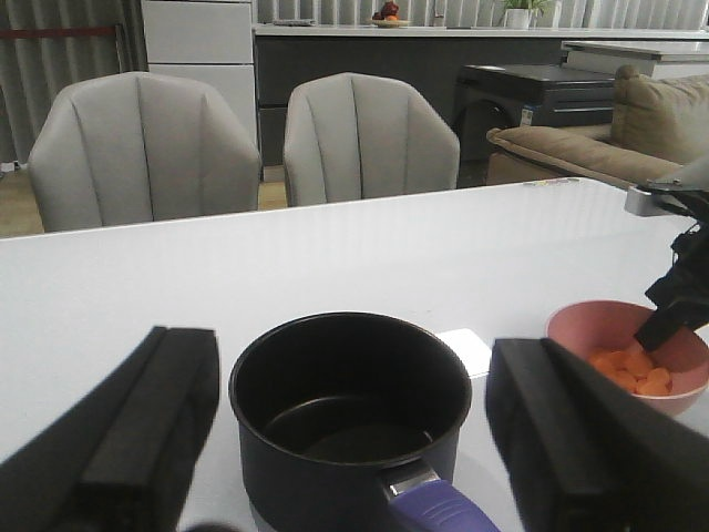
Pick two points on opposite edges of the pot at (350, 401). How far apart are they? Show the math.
Actual size ≈ 13.9 cm
Edge pixels: (238, 422), (462, 422)
Size in the image = 462 − 238 = 224 px
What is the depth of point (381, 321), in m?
0.444
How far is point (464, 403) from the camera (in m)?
0.360
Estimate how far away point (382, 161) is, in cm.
138.4
